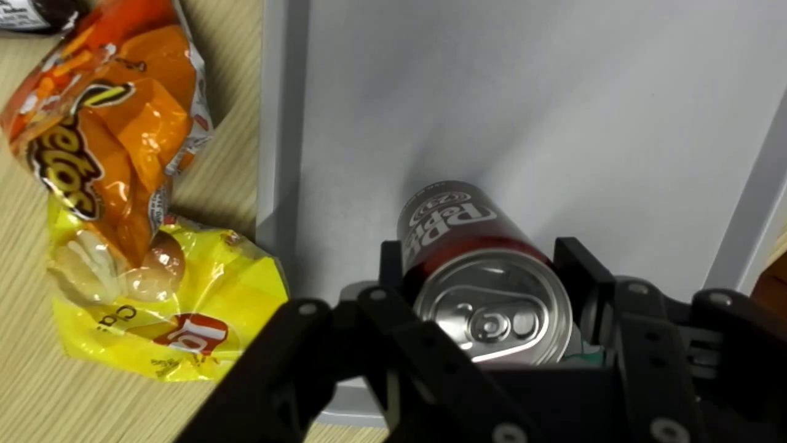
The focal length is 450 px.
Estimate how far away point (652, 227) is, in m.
0.279
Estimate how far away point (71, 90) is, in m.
0.185
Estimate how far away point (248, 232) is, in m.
0.270
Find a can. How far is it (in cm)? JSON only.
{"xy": [482, 282], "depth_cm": 14.3}
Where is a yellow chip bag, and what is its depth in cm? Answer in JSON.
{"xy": [162, 319], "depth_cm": 24.1}
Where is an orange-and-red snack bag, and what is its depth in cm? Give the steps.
Pixel: (107, 127)
Edges: (56, 197), (197, 52)
Apparent span = √((197 − 56)² + (197 − 52)²) = 202 px
Real span ≈ 8.7 cm
Distance = focal length × real span / apparent span = 450 × 8.7 / 202 = 19.4 cm
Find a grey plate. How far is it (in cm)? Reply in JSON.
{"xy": [583, 105], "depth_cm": 25.0}
